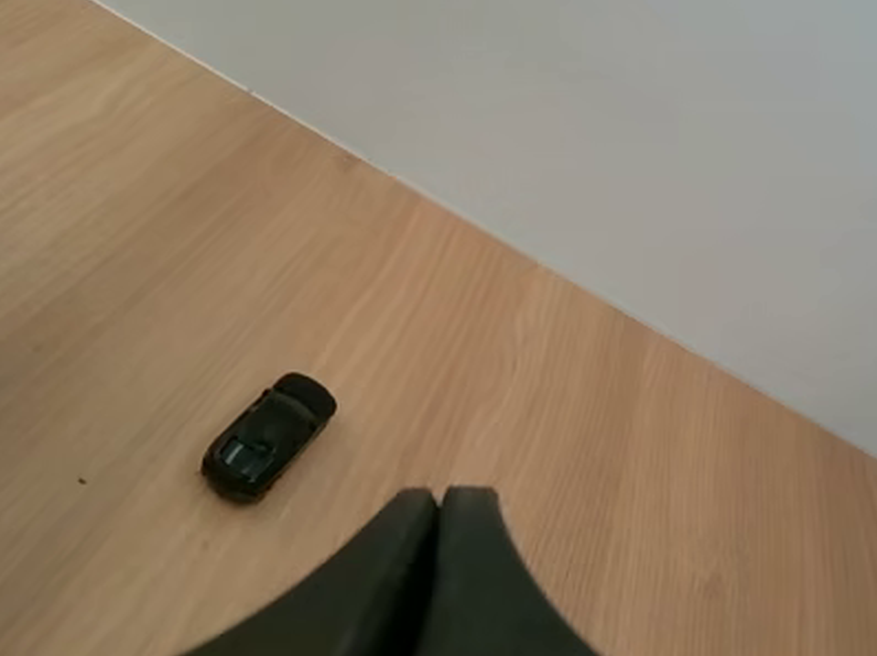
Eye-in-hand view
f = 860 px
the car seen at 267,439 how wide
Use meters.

Approximately 0.027 meters.

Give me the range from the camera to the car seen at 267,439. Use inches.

Close to 13.0 inches.

